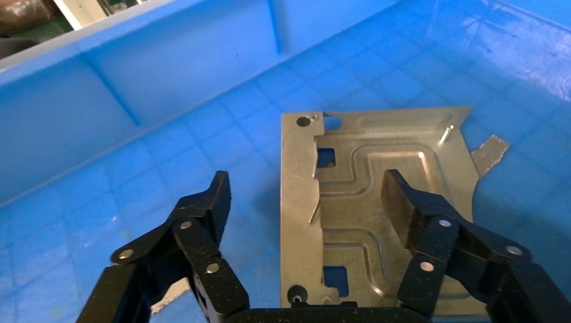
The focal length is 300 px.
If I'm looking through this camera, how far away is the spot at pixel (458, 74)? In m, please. 0.251 m.
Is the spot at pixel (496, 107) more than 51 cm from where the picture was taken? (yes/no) No.
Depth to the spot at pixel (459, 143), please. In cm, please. 20.7 cm.
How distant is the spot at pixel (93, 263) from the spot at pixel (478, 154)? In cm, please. 27.1 cm.
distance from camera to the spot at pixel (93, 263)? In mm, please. 193 mm.
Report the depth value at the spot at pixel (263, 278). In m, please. 0.172 m.
